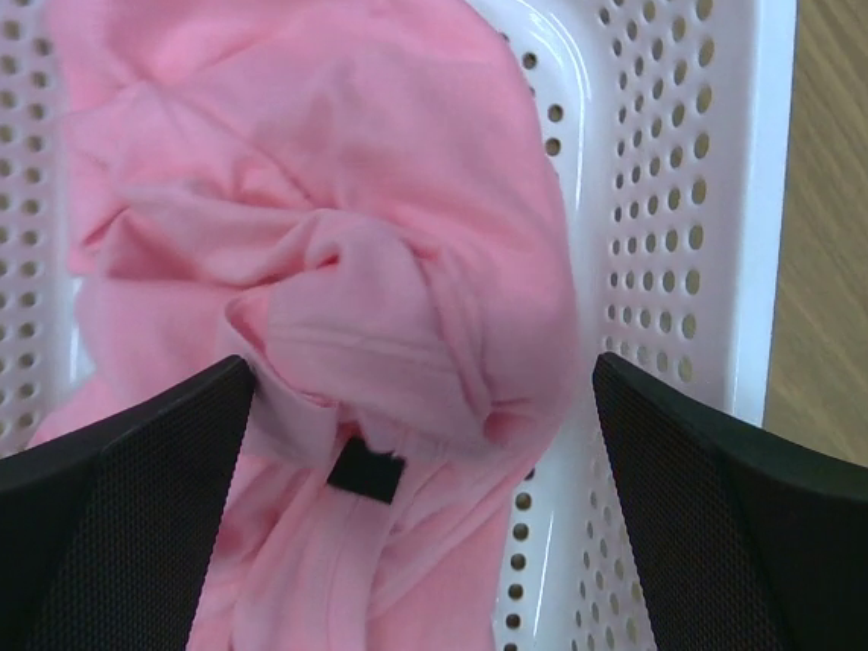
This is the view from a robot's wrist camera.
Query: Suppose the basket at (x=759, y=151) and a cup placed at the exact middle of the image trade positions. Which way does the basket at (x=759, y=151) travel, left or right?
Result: Left
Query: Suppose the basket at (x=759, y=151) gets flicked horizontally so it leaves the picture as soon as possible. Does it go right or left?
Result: Right
